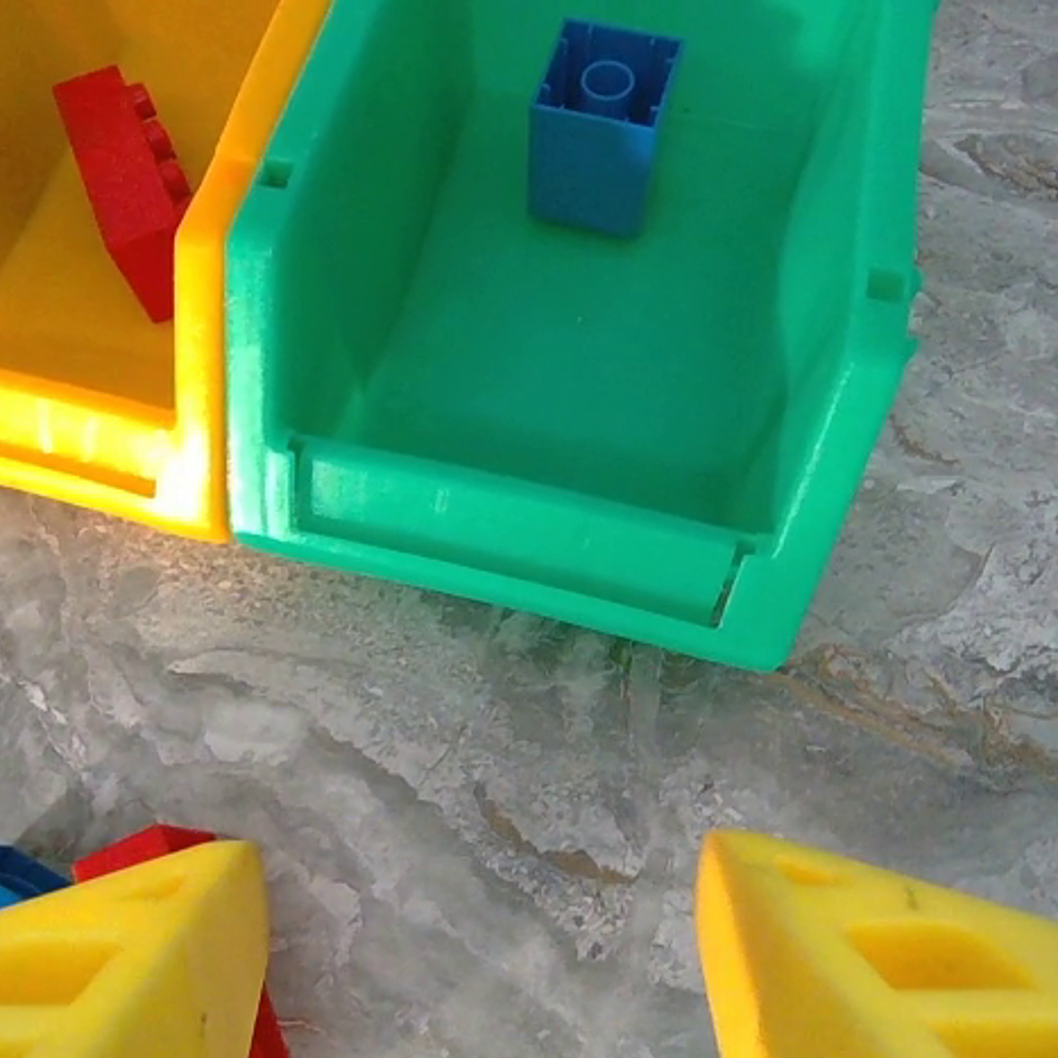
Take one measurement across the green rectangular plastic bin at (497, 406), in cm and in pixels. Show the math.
Real span ≈ 12.1 cm
Edges: (228, 294), (908, 338)
Span in the image = √((908 - 228)² + (338 - 294)²) = 681 px
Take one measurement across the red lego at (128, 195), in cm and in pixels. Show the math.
Real span ≈ 2.5 cm
Edges: (93, 207), (184, 178)
Span in the image = √((184 - 93)² + (207 - 178)²) = 96 px
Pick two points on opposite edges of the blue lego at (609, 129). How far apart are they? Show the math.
Real span ≈ 3.2 cm
Edges: (530, 112), (658, 140)
Span in the image = √((658 - 530)² + (140 - 112)²) = 131 px
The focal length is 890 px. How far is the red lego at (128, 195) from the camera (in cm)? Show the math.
Depth = focal length · real span / span in the image = 890 · 2.5 / 96 = 23.2 cm
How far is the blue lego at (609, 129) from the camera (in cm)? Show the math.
Depth = focal length · real span / span in the image = 890 · 3.2 / 131 = 21.7 cm
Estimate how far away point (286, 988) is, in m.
0.19
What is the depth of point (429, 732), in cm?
20.7
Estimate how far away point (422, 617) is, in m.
0.22
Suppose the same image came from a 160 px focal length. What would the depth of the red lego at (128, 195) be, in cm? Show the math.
Depth = focal length · real span / span in the image = 160 · 2.5 / 96 = 4.2 cm
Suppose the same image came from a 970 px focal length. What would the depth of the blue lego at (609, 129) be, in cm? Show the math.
Depth = focal length · real span / span in the image = 970 · 3.2 / 131 = 23.7 cm
